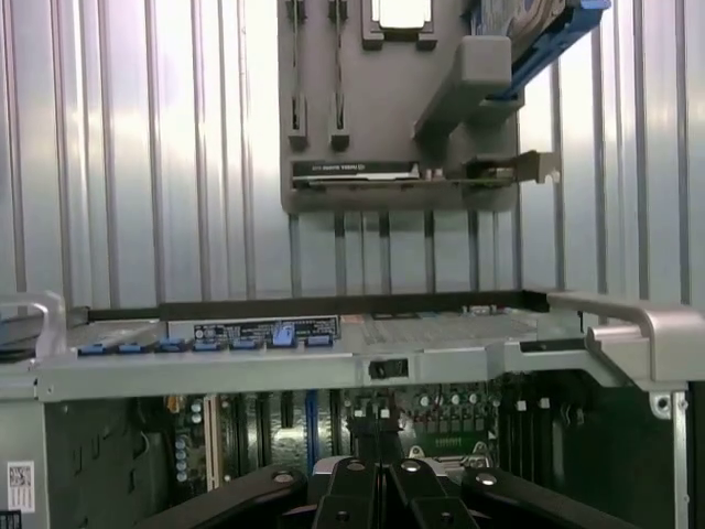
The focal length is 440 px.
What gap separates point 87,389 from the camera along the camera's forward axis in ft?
0.695

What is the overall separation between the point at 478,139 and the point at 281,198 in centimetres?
18.2

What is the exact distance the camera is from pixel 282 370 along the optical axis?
0.709ft

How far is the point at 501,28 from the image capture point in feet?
1.025

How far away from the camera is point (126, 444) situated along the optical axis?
29.7 cm

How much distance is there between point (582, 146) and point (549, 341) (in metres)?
0.243

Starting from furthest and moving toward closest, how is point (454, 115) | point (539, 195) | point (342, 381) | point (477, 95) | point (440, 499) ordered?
point (539, 195) > point (454, 115) > point (477, 95) > point (342, 381) > point (440, 499)

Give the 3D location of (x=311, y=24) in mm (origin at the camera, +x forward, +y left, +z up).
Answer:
(375, 35, 213)

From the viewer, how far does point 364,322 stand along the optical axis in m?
0.328

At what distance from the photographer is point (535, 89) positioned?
1.297ft

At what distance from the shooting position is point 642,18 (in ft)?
1.313

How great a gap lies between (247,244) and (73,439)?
0.196 meters

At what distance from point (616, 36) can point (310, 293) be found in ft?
1.214

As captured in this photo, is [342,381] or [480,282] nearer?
[342,381]

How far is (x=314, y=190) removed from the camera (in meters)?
0.339

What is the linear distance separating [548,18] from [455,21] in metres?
0.151

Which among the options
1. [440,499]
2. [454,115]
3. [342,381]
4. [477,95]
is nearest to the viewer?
[440,499]

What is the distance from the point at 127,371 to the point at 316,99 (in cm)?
26.5

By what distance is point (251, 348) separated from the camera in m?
0.236

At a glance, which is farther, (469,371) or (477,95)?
(477,95)

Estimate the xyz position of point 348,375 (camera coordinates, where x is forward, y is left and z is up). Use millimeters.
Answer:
(217, 1, -53)

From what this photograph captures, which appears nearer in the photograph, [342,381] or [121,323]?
[342,381]

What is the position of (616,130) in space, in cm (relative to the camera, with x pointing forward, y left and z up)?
(39.7, -24.5, 12.9)
